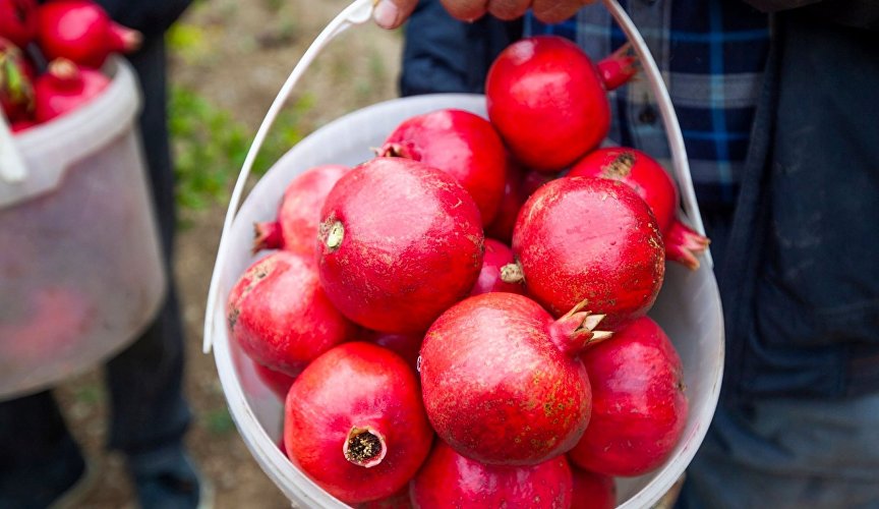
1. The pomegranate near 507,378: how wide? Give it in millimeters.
I'd estimate 90 millimeters.
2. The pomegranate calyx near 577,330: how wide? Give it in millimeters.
I'd estimate 21 millimeters.
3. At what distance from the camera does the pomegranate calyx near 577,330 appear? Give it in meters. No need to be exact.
Close to 0.58 meters.
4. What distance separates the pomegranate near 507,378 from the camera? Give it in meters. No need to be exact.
Its depth is about 0.57 meters.
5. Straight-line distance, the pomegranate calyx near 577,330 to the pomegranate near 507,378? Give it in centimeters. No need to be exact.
My estimate is 4 centimeters.
